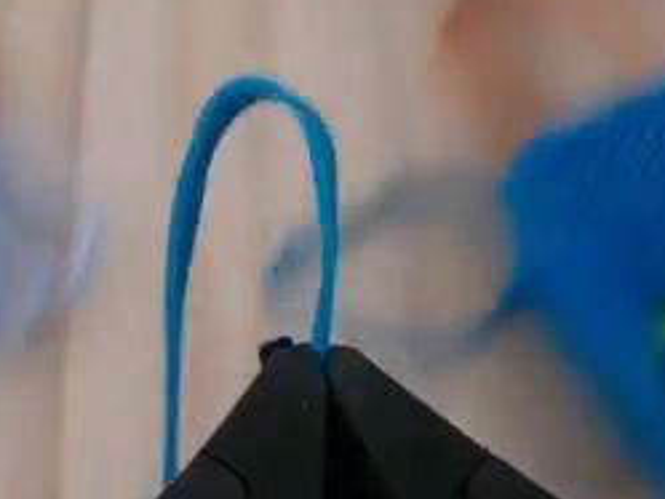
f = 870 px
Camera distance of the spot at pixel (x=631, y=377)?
Roughly 17.5 centimeters.

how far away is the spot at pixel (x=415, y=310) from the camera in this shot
Roughly 23.6 centimeters.

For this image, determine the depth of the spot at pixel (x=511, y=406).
Roughly 22.7 centimeters.

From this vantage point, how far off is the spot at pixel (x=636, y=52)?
Roughly 27.6 centimeters.

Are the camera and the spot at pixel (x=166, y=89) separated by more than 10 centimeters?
Yes.

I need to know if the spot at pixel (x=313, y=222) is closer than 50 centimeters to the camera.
Yes.

